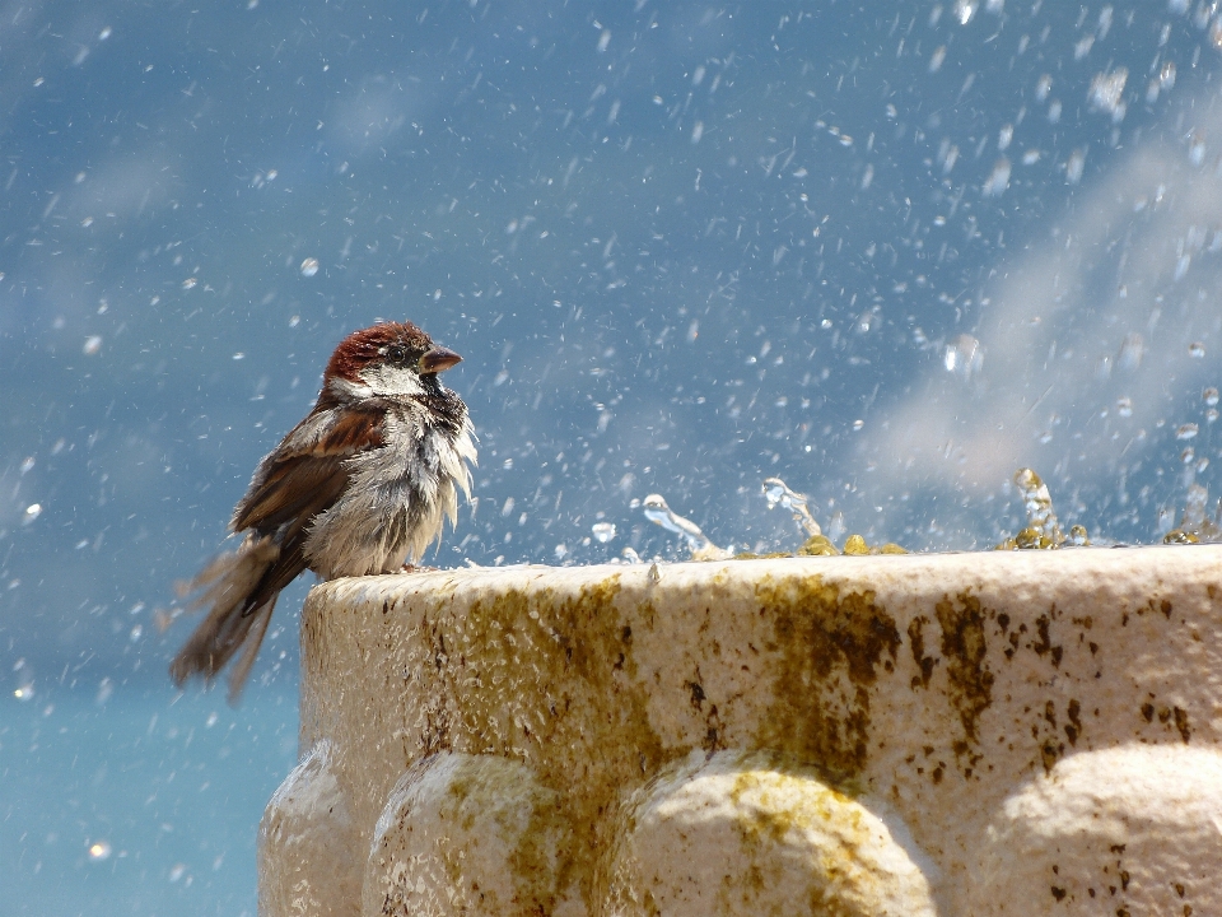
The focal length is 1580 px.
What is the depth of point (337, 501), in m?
0.450
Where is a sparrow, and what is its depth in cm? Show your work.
Location: (340, 493)
Opposite edges: (180, 687), (452, 350)
Span in pixels = sqrt((452 - 180)^2 + (687 - 350)^2) = 433 px
True span ≈ 12.5 cm
Depth = focal length * true span / span in pixels = 1580 * 12.5 / 433 = 45.6 cm
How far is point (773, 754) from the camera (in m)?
0.283
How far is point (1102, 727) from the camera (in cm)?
27.3
